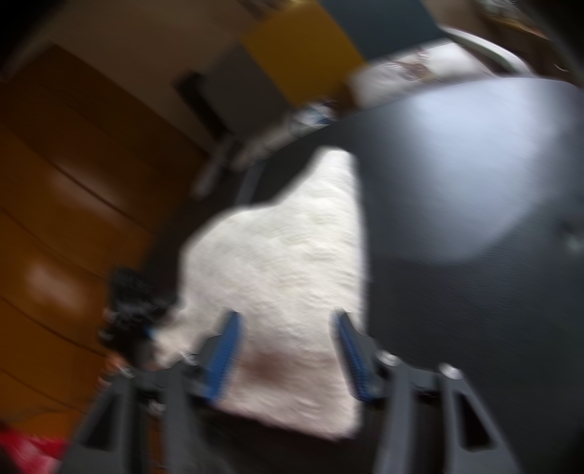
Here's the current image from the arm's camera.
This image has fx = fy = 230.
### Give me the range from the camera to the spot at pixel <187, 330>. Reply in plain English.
From the lens, the spot at pixel <187, 330> is about 225mm away.

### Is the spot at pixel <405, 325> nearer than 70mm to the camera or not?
No.

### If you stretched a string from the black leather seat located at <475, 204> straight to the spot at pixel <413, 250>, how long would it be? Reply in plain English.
The estimated distance from the spot at pixel <413, 250> to the black leather seat located at <475, 204> is 77mm.

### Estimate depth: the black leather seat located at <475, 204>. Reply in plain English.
The camera's distance to the black leather seat located at <475, 204> comes out to 146mm.

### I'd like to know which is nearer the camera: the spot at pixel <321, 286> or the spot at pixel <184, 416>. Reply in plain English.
Of the spot at pixel <184, 416> and the spot at pixel <321, 286>, the one nearer the lens is the spot at pixel <184, 416>.

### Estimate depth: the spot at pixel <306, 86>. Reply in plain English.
The z-distance from the camera to the spot at pixel <306, 86> is 770mm.

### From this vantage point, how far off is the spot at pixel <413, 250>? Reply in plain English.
The spot at pixel <413, 250> has a depth from the camera of 173mm.

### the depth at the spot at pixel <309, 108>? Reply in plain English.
From the lens, the spot at pixel <309, 108> is about 702mm away.

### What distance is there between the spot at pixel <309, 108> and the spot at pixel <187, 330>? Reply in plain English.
The straight-line distance between the spot at pixel <309, 108> and the spot at pixel <187, 330> is 810mm.

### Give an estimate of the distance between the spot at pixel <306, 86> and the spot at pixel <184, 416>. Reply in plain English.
Between the spot at pixel <306, 86> and the spot at pixel <184, 416>, the distance is 1065mm.

